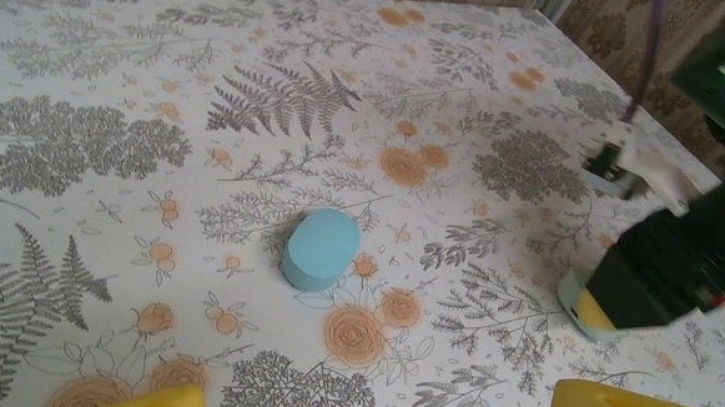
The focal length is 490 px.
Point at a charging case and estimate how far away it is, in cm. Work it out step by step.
Pixel: (322, 250)
Edge pixels: (293, 286), (347, 213)
Span in the image = sqrt((347 - 293)^2 + (286 - 213)^2) = 91 px
Actual span ≈ 6.2 cm
Depth = focal length * actual span / span in the image = 490 * 6.2 / 91 = 33.4 cm
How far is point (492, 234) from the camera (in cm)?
41.4
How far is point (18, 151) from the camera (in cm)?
30.2
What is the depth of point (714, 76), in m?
0.250
